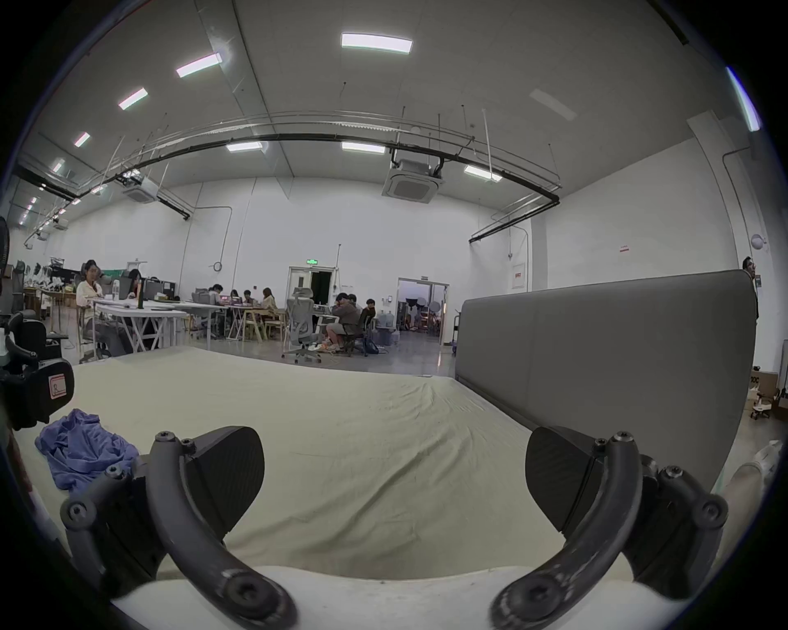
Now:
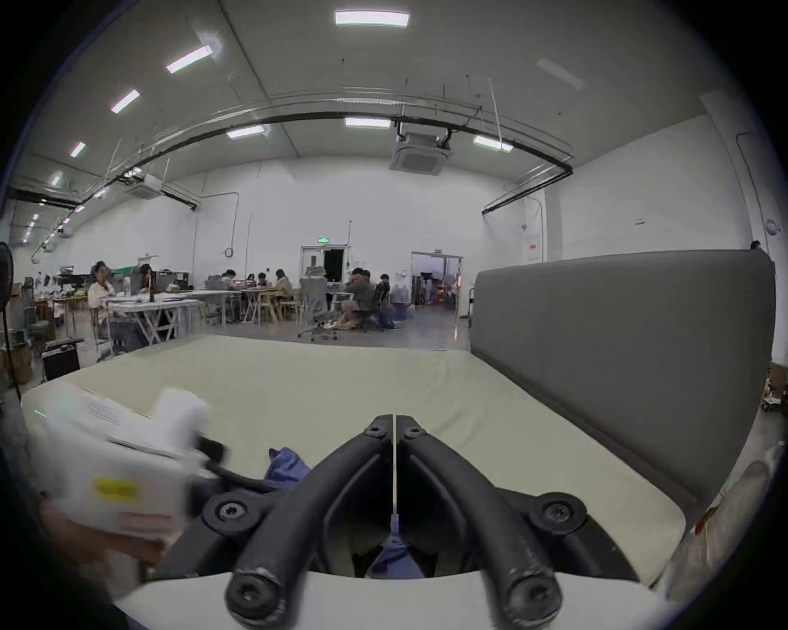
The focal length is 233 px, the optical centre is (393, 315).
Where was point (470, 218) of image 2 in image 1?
[457, 246]
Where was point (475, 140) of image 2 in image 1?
[466, 170]
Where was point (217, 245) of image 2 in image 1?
[207, 258]
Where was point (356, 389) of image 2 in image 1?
[341, 411]
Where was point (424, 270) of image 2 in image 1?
[410, 296]
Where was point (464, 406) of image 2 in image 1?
[449, 430]
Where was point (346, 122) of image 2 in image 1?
[342, 146]
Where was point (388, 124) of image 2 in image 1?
[383, 151]
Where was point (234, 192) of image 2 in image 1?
[227, 206]
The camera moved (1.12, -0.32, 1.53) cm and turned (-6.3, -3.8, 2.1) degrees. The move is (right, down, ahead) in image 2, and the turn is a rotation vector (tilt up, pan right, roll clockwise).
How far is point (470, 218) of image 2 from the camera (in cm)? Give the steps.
Match in image 1: (457, 246)
Lens distortion: too large to triangulate
Depth ≈ 717.3 cm
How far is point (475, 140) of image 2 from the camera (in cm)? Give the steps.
Match in image 1: (466, 170)
Lens distortion: too large to triangulate
Depth ≈ 500.3 cm
